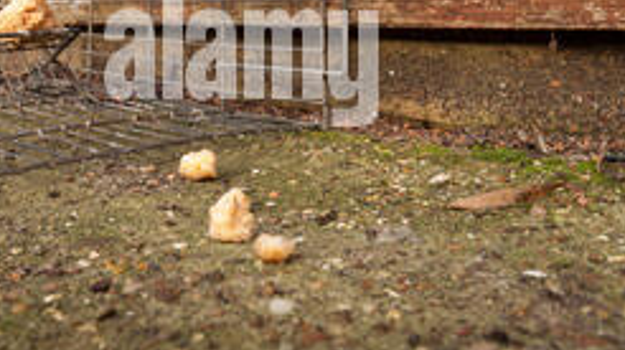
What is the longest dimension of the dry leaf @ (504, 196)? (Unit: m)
0.050

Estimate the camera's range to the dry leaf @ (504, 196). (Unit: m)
0.347

